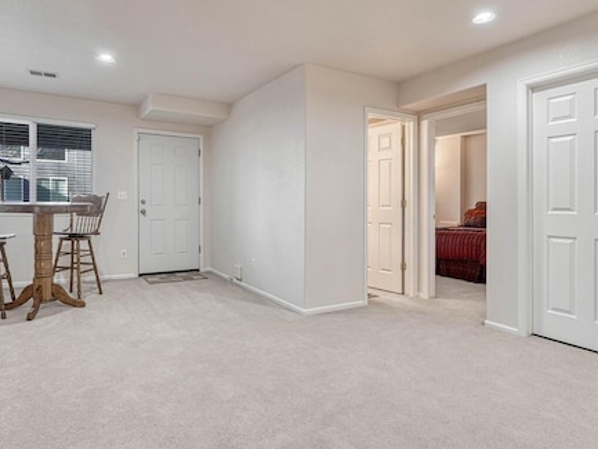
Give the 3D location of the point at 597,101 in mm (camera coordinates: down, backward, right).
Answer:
(-839, -2831, 1978)

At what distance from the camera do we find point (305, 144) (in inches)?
138

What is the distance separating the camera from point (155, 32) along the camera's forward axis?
108 inches

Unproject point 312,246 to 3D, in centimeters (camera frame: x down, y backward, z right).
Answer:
(19, -362, 10)

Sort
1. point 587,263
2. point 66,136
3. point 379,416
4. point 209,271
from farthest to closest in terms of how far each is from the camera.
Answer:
point 209,271 → point 66,136 → point 587,263 → point 379,416

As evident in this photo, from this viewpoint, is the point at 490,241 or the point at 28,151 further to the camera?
the point at 28,151

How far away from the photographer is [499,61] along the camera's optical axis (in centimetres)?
325

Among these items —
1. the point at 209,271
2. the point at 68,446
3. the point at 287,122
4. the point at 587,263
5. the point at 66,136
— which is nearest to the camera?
the point at 68,446

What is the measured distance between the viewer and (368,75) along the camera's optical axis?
3871 mm

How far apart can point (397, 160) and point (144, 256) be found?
11.2 ft

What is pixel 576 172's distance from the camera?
2944 millimetres

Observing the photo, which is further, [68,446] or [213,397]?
[213,397]

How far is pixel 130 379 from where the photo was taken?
2.14m

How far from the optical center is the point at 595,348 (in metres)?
2.93

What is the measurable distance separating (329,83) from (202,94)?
5.44 feet

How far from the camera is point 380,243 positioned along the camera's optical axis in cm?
474

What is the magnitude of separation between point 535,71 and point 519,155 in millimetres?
619

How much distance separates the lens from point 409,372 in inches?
96.2

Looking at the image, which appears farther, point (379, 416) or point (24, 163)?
point (24, 163)

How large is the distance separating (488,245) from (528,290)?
426mm

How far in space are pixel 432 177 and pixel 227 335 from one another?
9.20 ft

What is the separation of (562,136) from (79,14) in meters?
3.49

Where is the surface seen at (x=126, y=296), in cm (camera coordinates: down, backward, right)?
(75, -398, -183)
